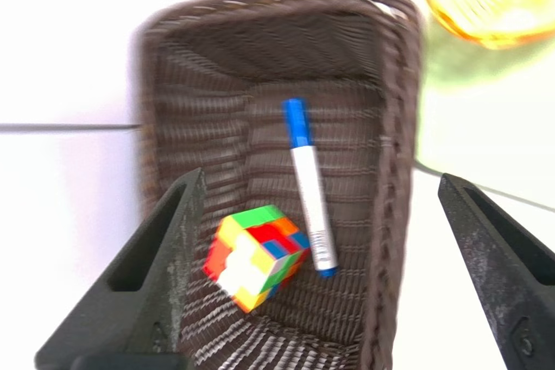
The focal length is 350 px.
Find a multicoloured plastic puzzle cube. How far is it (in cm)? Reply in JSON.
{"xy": [255, 255], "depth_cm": 26.4}
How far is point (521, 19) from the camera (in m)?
0.195
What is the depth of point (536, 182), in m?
0.223
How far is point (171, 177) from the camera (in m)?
0.279
